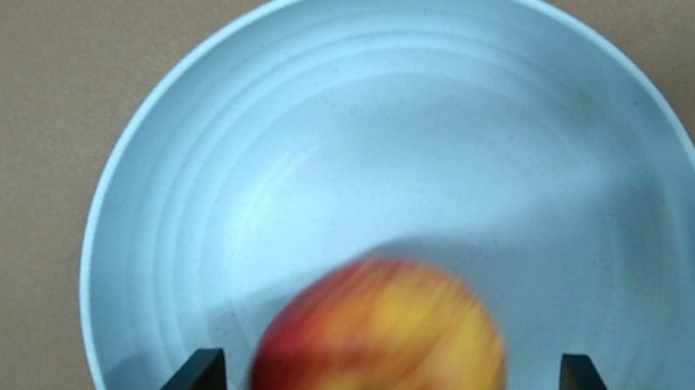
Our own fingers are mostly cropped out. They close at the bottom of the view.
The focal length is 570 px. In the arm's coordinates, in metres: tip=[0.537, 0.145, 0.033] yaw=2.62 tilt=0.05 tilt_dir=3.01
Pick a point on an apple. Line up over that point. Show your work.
Apple: pixel (378, 371)
Where the gripper would land: (394, 386)
Gap right in the image ≈ -0.004 m
Gap up in the image ≈ 0.015 m
Image right, in the arm's axes = (cos(yaw), sin(yaw)) = (cos(2.62), sin(2.62)) = (-0.867, 0.498)
Image up, in the arm's axes = (-sin(yaw), cos(yaw)) = (-0.498, -0.867)
Move = gap right · image right + gap up · image up = -0.004 · (-0.867, 0.498) + 0.015 · (-0.498, -0.867) = (-0.004, -0.015) m
New position = tip + move = (0.537, 0.145) + (-0.004, -0.015) = (0.533, 0.130) m
Length of the move = √((-0.004)² + (-0.015)²) = 0.016 m
Lined up before moving (within 0.02 m)? 0.016 < 0.02, so yes
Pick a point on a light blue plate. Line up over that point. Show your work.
Light blue plate: pixel (430, 117)
Where the gripper would land: (394, 386)
Gap right in the image ≈ 0.013 m
Gap up in the image ≈ 0.079 m
Image right, in the arm's axes = (cos(yaw), sin(yaw)) = (cos(2.62), sin(2.62)) = (-0.867, 0.498)
Image up, in the arm's axes = (-sin(yaw), cos(yaw)) = (-0.498, -0.867)
Move = gap right · image right + gap up · image up = 0.013 · (-0.867, 0.498) + 0.079 · (-0.498, -0.867) = (-0.051, -0.062) m
New position = tip + move = (0.537, 0.145) + (-0.051, -0.062) = (0.486, 0.083) m
Length of the move = √((-0.051)² + (-0.062)²) = 0.080 m
Lined up before moving (within 0.02 m)? 0.080 ≥ 0.02, so no
